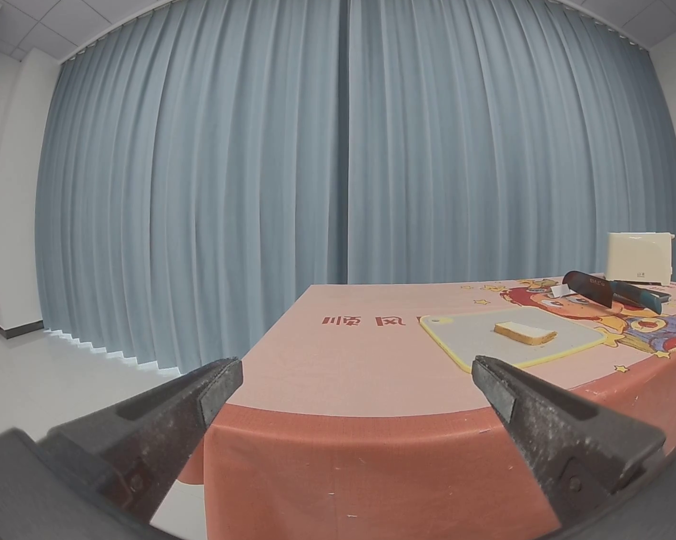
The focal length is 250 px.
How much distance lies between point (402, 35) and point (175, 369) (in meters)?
2.571

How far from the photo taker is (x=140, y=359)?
56.98 inches

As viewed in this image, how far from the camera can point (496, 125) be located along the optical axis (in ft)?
3.516

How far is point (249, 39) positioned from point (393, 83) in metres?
0.967

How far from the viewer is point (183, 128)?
4.011 feet

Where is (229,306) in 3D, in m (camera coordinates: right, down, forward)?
(-0.616, 0.216, 1.357)

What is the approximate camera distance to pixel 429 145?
44.09 inches

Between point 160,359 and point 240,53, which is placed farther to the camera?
point 160,359

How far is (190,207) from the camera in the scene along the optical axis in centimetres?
129.0

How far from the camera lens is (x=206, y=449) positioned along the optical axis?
17.6 cm

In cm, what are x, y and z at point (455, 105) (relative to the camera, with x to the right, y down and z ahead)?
(64.0, -88.7, 108.5)

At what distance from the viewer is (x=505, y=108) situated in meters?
1.055

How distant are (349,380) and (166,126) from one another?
177.8 centimetres

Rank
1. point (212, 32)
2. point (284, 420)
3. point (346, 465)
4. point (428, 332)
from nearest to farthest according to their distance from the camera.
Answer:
point (346, 465)
point (284, 420)
point (428, 332)
point (212, 32)

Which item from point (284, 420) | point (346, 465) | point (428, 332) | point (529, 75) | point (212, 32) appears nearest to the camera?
point (346, 465)

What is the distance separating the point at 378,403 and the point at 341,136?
123.8 cm

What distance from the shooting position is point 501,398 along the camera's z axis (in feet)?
0.233

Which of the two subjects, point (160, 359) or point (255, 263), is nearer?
point (255, 263)

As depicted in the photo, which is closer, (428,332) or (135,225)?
(428,332)

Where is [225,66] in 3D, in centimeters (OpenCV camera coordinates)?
(-71.4, -122.9, 114.8)

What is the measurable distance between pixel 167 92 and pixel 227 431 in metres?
1.945

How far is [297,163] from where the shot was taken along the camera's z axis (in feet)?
3.888

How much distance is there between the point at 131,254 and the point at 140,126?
0.865 metres
